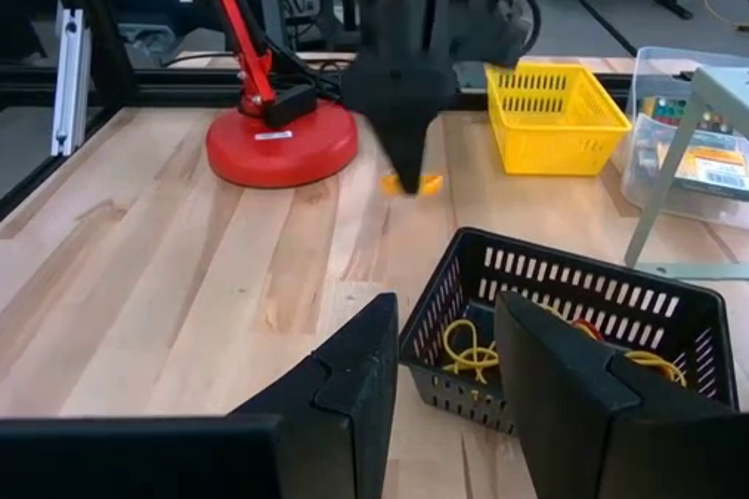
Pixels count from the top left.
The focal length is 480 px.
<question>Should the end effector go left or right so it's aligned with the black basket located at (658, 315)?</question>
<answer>right</answer>
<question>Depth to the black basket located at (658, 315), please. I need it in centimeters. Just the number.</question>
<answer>27.8</answer>
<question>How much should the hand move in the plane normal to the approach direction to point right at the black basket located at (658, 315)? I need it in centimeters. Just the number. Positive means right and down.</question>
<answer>[13.3, 8.5]</answer>
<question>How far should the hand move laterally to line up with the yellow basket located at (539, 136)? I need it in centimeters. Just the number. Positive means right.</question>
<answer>10.0</answer>
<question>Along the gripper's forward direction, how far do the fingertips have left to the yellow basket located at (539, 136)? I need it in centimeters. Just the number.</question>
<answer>32.7</answer>
